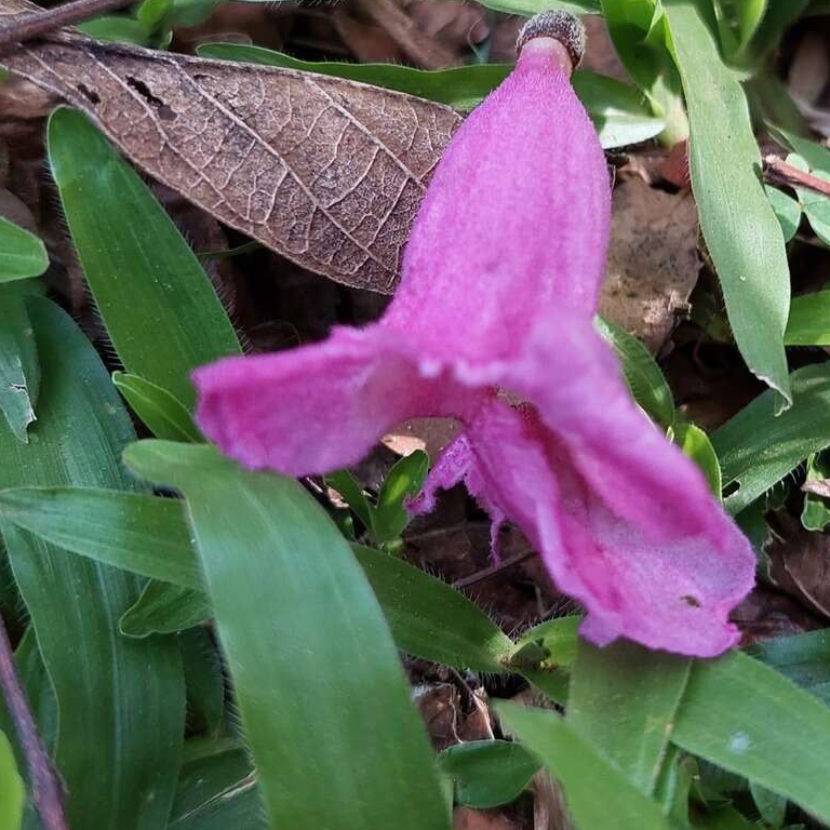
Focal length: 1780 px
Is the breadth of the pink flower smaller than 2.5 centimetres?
No.
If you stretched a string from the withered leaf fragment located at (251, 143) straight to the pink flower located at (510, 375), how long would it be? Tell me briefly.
approx 5.0 centimetres
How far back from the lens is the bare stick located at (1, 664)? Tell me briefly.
Somewhere near 14.4 centimetres.
